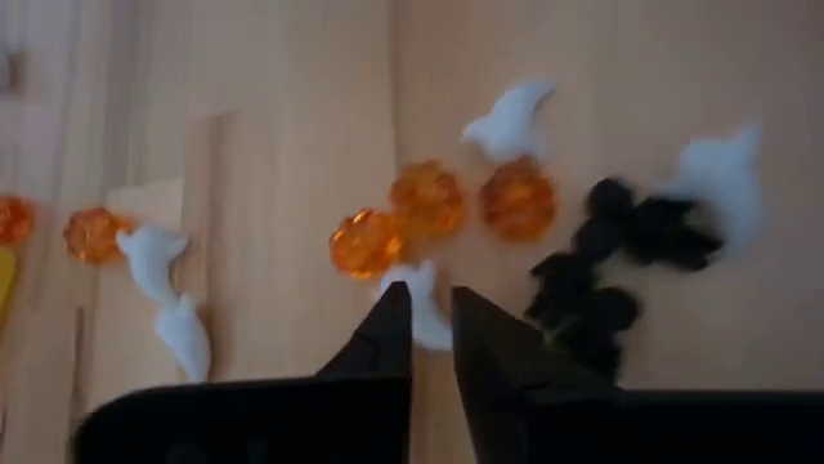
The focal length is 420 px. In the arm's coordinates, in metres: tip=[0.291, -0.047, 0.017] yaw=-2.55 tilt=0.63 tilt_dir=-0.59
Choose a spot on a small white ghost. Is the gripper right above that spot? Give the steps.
Small white ghost: pixel (422, 286)
Going straight down, the gripper lands at: (466, 312)
Gap right in the picture ≈ -0.012 m
Gap up in the picture ≈ 0.008 m
Picture right, in the arm's axes = (cos(yaw), sin(yaw)) = (cos(-2.55), sin(-2.55)) = (-0.830, -0.558)
Picture up, in the arm's axes = (-sin(yaw), cos(yaw)) = (0.558, -0.830)
Move = gap right × picture right + gap up × picture up = -0.012 × (-0.830, -0.558) + 0.008 × (0.558, -0.830) = (0.014, 0.000) m
Target = tip + move = (0.291, -0.047) + (0.014, 0.000) = (0.305, -0.047) m
Distance to move = √(0.014² + 0.000²) = 0.014 m
Lined up (within 0.02 m)? 0.014 < 0.02, so yes
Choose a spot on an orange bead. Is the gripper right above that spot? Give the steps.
Orange bead: pixel (370, 242)
Going straight down, the gripper lands at: (466, 312)
Gap right in the picture ≈ -0.027 m
Gap up in the picture ≈ 0.022 m
Picture right, in the arm's axes = (cos(yaw), sin(yaw)) = (cos(-2.55), sin(-2.55)) = (-0.830, -0.558)
Picture up, in the arm's axes = (-sin(yaw), cos(yaw)) = (0.558, -0.830)
Move = gap right × picture right + gap up × picture up = -0.027 × (-0.830, -0.558) + 0.022 × (0.558, -0.830) = (0.035, -0.003) m
Target = tip + move = (0.291, -0.047) + (0.035, -0.003) = (0.326, -0.050) m
Distance to move = √(0.035² + (-0.003)²) = 0.035 m
Lined up (within 0.02 m)? 0.035 ≥ 0.02, so no
